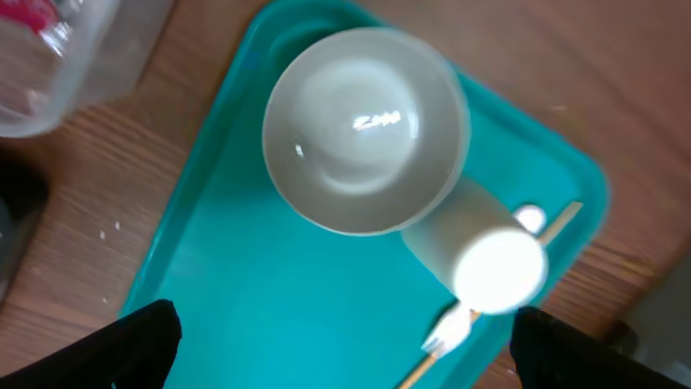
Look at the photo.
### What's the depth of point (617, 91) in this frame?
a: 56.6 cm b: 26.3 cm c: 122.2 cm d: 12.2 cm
b

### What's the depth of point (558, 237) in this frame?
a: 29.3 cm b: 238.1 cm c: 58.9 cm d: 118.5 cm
a

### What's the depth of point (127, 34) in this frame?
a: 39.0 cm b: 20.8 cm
b

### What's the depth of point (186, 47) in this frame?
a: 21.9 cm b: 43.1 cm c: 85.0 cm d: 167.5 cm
a

